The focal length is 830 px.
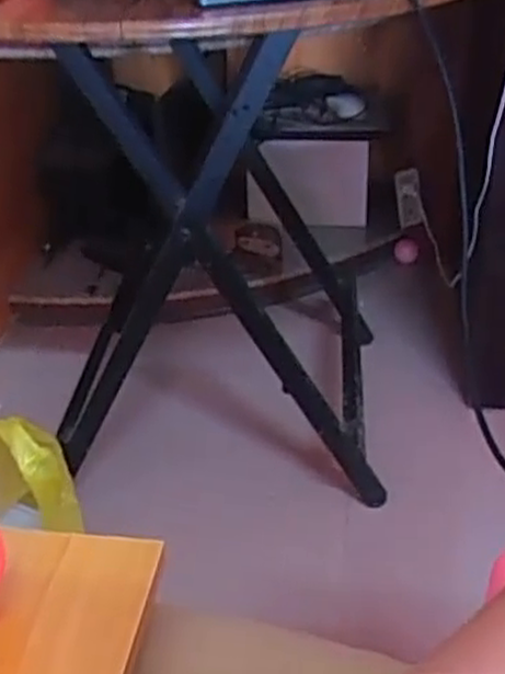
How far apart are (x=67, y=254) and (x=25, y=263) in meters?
0.091

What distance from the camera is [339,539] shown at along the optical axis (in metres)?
1.219

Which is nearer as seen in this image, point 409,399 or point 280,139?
point 409,399

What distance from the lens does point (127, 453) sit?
1.461 meters

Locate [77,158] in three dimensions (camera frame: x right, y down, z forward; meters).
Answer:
(-0.346, -0.352, 1.617)

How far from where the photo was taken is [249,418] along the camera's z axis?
1389mm

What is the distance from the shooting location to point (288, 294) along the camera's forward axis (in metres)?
1.724

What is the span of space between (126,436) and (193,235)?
0.590m

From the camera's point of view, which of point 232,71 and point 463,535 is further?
point 232,71

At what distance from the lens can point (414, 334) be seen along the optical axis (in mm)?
1626

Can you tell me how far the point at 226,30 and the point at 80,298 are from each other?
1.024m

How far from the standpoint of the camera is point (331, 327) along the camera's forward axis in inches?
65.64

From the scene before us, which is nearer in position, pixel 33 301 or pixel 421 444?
pixel 421 444

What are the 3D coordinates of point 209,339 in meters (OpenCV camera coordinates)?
(-0.081, 0.003, 1.582)

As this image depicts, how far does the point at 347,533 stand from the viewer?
1215 mm

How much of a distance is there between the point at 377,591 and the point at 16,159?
101.6 cm

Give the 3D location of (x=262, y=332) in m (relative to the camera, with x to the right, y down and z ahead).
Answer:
(0.013, -0.006, 1.052)

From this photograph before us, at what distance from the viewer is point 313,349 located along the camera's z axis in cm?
159.0

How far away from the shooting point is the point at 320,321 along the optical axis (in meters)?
1.685

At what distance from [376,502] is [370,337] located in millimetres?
444

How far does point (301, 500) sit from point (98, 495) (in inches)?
14.72

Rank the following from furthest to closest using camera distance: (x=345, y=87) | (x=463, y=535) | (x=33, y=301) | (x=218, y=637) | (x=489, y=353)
(x=345, y=87), (x=33, y=301), (x=489, y=353), (x=463, y=535), (x=218, y=637)

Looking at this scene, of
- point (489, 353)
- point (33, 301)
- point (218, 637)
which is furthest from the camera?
point (33, 301)
